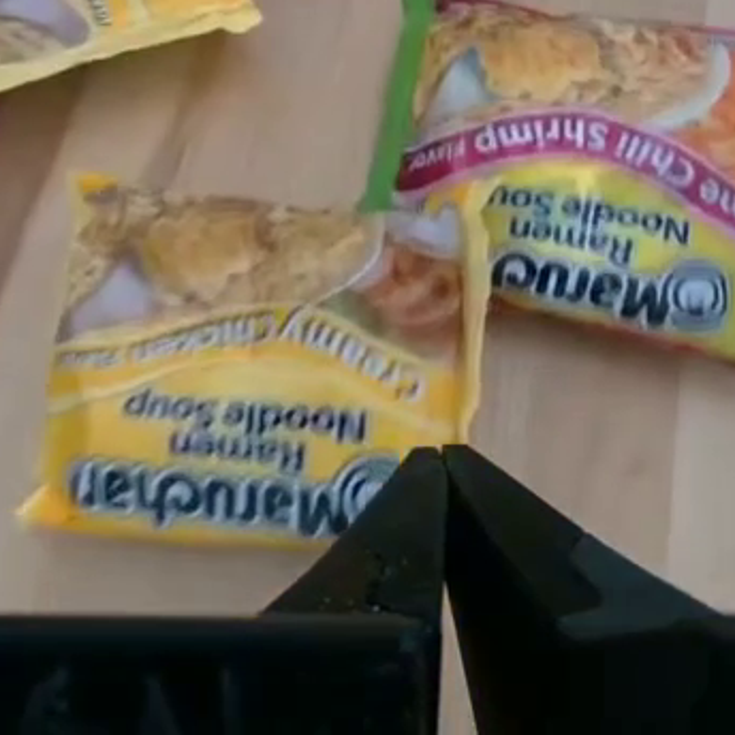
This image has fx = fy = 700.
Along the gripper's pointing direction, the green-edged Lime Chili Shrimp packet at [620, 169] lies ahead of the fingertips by 5 inches.
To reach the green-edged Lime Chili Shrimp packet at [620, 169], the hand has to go right.
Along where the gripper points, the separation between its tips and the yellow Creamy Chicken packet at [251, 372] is 3 inches.
